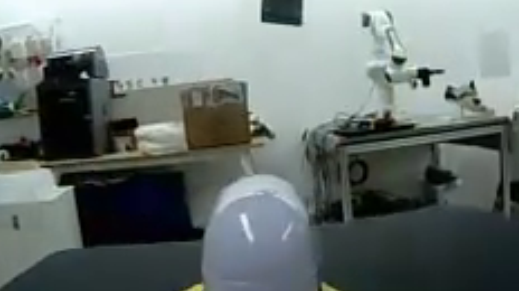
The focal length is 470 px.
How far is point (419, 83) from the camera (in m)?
2.691
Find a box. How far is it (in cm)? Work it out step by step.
Position in the image: (215, 106)
Edge pixels: (212, 82), (219, 145)
Span in pixels = √((219 − 212)² + (145 − 82)²) = 63 px
True span ≈ 33.3 cm
Distance from the camera = focal length × true span ÷ span in pixels = 470 × 33.3 ÷ 63 = 248.4 cm
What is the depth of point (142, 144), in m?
2.603
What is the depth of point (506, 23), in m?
3.085
